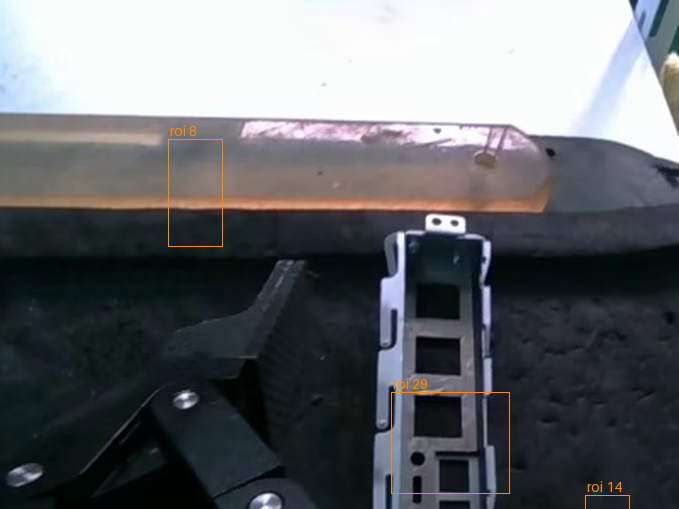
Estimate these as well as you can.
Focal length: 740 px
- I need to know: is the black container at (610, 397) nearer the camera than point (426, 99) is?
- Yes.
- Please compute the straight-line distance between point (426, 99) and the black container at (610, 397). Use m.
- About 0.18 m.
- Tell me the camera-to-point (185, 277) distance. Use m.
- About 0.26 m.
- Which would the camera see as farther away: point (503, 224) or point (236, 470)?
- Point (503, 224).
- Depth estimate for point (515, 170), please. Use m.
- About 0.28 m.
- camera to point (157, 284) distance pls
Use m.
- About 0.25 m.
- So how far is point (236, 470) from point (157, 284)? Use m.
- About 0.17 m.
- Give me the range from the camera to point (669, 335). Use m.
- About 0.24 m.
